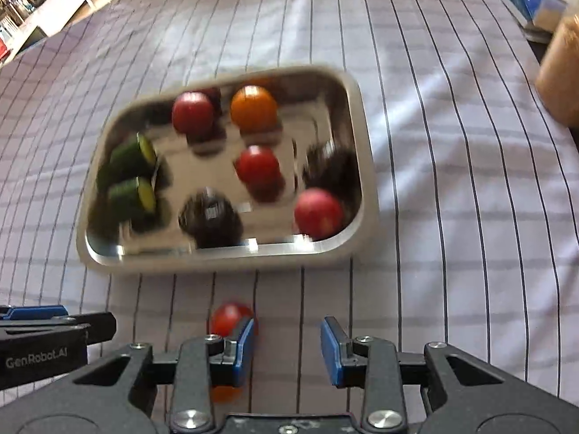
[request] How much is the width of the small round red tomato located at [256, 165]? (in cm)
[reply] 3.5cm
